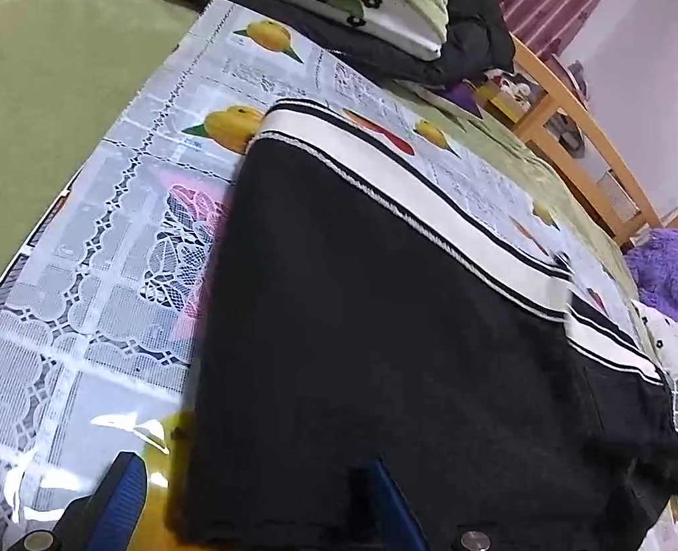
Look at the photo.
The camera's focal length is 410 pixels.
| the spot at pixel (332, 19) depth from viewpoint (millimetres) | 493 |
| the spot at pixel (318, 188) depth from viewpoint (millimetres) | 215 |
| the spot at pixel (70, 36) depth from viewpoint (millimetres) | 257 |
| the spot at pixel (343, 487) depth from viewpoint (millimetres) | 127 |
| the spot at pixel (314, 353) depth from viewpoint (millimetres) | 153 |
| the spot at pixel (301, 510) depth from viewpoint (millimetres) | 113 |
